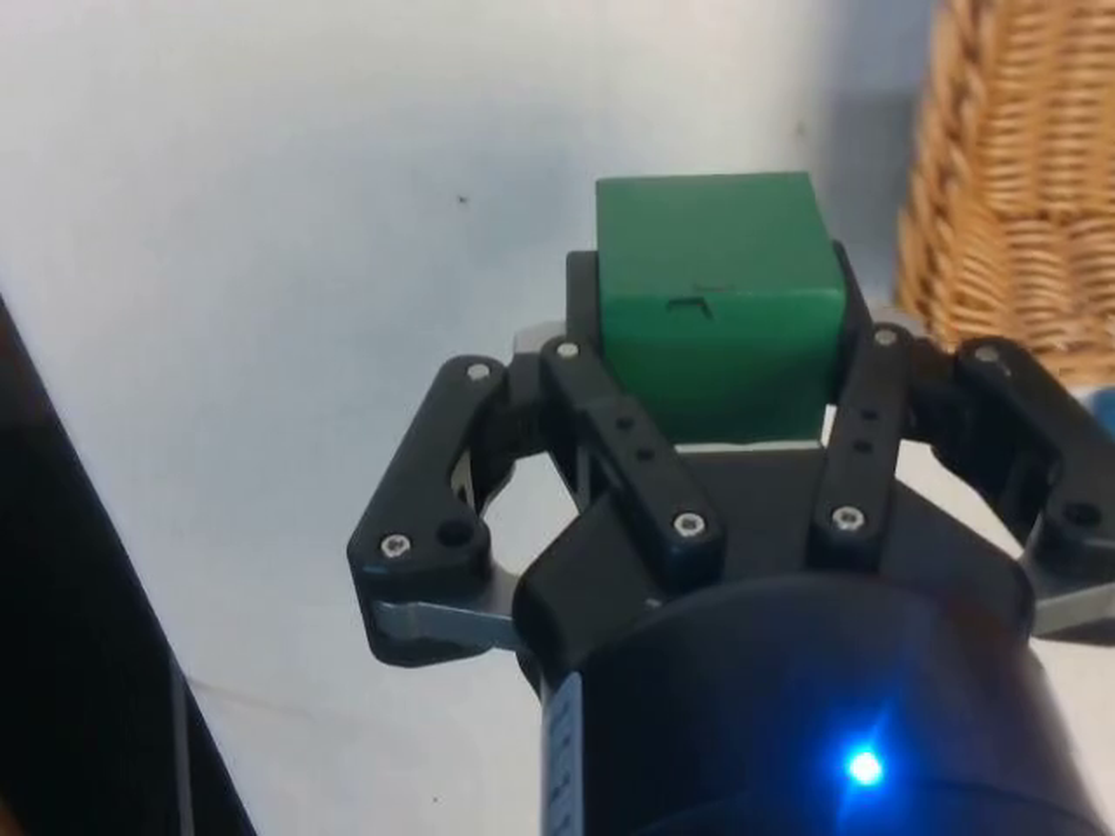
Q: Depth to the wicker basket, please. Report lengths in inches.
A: 13.7
